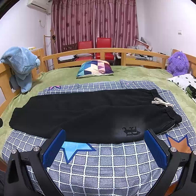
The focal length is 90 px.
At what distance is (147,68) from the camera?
1110 millimetres

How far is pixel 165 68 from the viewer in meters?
1.143

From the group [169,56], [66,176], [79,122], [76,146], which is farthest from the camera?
[169,56]

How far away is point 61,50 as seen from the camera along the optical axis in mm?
2209

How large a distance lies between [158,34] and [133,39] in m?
0.830

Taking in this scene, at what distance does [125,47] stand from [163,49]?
3.769ft

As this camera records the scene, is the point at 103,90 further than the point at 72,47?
No

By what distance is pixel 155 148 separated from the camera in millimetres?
70

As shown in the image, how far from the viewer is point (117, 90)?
1.959ft

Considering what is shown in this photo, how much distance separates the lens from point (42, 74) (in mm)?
1126

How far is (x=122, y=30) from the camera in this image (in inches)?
76.91

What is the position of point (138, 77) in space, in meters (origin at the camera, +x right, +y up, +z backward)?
(0.396, 0.209, -0.857)

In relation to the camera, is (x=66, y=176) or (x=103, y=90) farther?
(x=103, y=90)

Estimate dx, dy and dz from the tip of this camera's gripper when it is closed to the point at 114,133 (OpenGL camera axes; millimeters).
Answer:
(50, -93, -214)

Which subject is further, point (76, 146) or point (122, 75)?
point (122, 75)

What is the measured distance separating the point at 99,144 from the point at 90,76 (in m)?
0.693

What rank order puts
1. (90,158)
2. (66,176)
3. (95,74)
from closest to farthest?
(66,176)
(90,158)
(95,74)

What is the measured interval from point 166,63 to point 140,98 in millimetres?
1116

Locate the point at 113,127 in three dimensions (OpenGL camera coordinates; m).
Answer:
(0.060, -0.121, -0.360)

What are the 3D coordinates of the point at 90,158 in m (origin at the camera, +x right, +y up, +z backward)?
(-0.027, -0.200, -0.259)

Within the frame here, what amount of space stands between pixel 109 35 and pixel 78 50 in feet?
4.910

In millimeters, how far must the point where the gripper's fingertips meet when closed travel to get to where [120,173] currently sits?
207

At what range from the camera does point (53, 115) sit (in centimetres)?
43.1

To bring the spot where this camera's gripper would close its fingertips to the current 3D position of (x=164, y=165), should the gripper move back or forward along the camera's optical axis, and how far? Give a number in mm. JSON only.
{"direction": "back", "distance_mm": 79}

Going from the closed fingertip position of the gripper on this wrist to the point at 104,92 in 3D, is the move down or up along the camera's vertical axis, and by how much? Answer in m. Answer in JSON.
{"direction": "up", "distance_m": 0.077}

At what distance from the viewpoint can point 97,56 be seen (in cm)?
180.5

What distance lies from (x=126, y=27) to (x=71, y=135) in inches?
106.75
